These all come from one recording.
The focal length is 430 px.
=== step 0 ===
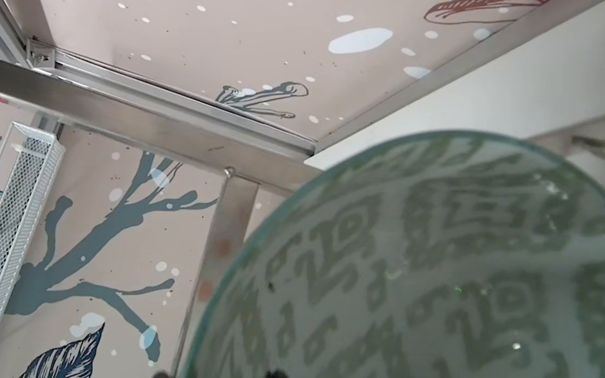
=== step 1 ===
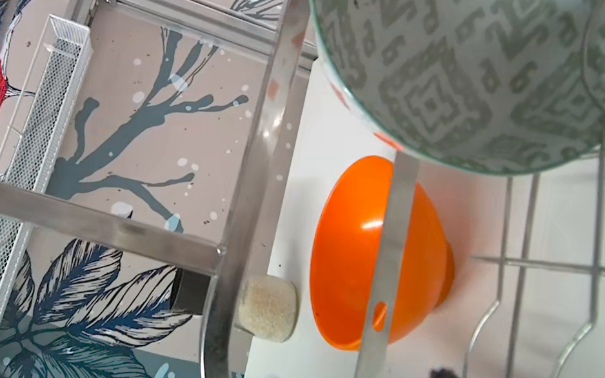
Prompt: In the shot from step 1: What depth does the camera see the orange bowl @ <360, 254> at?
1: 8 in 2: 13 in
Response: 2

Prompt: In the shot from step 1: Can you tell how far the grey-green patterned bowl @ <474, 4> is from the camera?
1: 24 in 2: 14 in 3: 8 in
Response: 3

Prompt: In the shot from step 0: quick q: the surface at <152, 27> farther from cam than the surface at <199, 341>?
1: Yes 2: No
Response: 1

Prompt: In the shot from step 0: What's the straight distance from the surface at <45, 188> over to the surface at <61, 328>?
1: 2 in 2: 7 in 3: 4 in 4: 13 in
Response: 2

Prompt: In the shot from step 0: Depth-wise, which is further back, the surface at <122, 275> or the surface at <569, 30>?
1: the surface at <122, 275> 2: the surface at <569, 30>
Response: 1

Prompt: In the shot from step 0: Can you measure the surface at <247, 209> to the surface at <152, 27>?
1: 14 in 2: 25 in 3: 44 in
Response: 1

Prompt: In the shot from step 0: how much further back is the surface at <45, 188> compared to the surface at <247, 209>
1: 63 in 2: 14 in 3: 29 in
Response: 2

